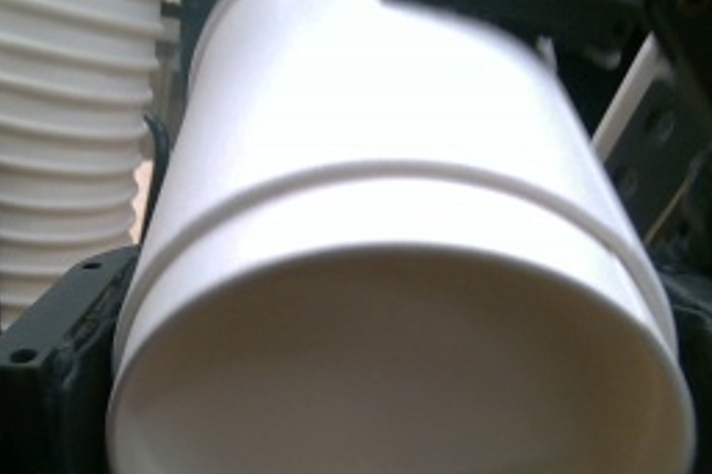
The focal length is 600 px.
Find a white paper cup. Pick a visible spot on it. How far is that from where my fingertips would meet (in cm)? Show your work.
Where the fingertips would meet: pixel (363, 314), depth ≈ 11.4 cm
White paper cup: pixel (400, 417), depth ≈ 7.6 cm
Forward = object depth - fingertip depth = 7.6 - 11.4 = -3.8 cm
Right of the fingertips ≈ 0.1 cm
Down from the fingertips ≈ 1.0 cm
Straight-line distance = √(forward² + right² + down²) = √((-3.8)² + 0.1² + 1.0²) = 3.9 cm
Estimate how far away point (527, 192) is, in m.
0.064
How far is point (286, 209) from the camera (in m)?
0.063
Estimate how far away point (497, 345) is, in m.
0.069
